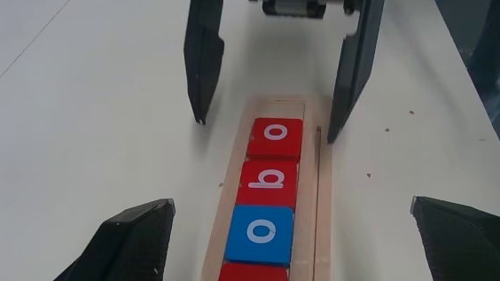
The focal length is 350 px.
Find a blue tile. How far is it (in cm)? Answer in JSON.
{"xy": [261, 233], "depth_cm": 15.3}
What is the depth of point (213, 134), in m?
0.221
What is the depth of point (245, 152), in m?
0.212
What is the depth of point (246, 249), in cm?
14.9
